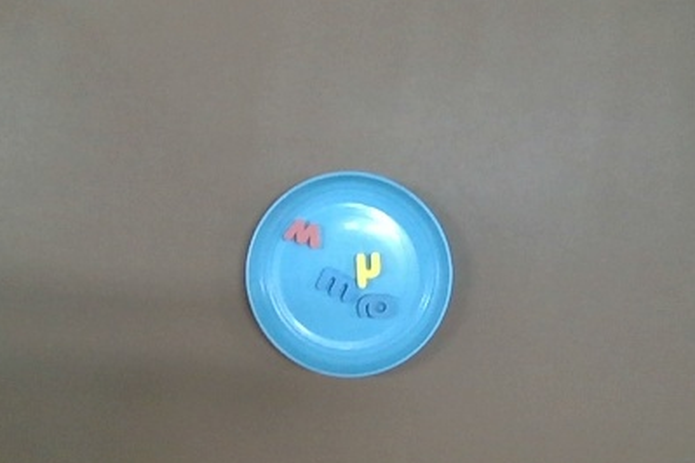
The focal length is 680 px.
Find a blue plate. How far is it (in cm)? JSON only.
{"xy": [314, 329], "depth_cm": 66.7}
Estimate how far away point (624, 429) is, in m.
0.673
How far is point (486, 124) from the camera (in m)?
0.665
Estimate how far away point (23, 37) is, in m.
0.671
